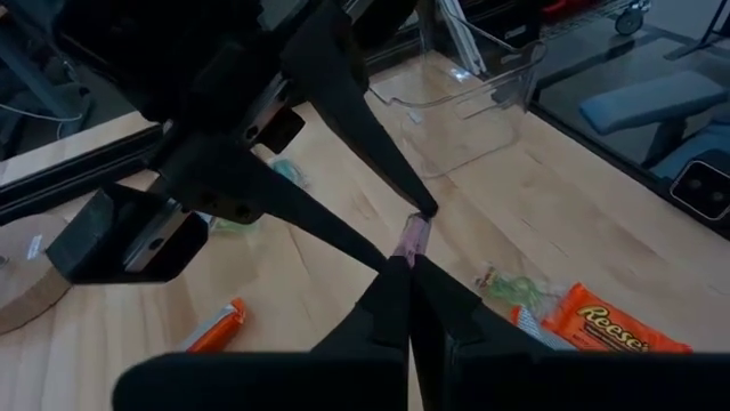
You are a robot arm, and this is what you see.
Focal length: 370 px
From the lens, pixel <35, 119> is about 99 inches away.
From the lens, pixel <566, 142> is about 17 inches away.
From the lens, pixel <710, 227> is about 13 inches away.
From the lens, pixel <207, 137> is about 5 inches away.
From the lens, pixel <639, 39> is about 80 inches away.
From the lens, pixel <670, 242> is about 13 inches away.
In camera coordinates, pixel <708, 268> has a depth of 12 inches.
